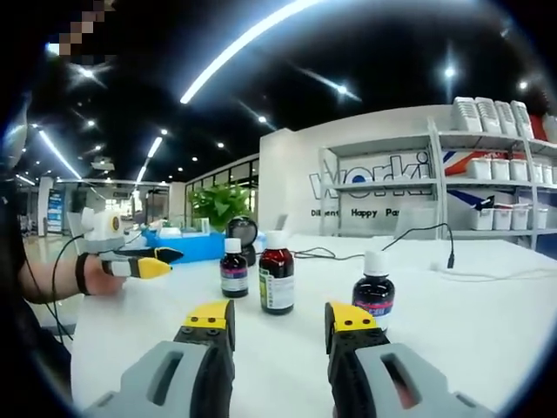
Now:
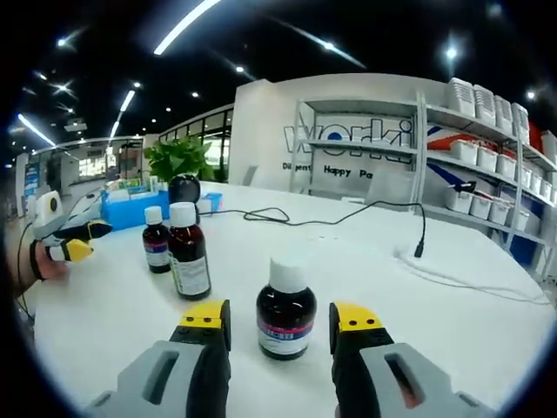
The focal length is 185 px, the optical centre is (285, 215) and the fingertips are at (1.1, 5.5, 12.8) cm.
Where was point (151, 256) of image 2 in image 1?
[229, 281]
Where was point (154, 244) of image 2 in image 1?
[234, 270]
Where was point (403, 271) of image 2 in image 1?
[441, 280]
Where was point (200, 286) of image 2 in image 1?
[290, 301]
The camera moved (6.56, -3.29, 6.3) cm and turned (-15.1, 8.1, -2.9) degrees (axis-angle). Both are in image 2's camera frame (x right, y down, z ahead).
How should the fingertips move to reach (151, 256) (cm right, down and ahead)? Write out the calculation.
Same point in image 1: (229, 281)
Lens distortion: too large to triangulate
Estimated depth: about 21.8 cm
Right of the camera: about -20.0 cm
Down from the camera: about 6.2 cm
From the fingertips = (right, down, depth) - fingertips = (-20.0, 6.2, 21.8) - (1.1, 5.5, 12.8) = (-21.1, 0.7, 9.0) cm
Between the fingers? no
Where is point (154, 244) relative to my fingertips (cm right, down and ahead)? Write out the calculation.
Same point in image 1: (234, 270)
Lens distortion: too large to triangulate
Estimated depth: about 21.6 cm
Right of the camera: about -19.0 cm
Down from the camera: about 4.2 cm
From the fingertips = (right, down, depth) - fingertips = (-19.0, 4.2, 21.6) - (1.1, 5.5, 12.8) = (-20.1, -1.3, 8.8) cm
Between the fingers? no
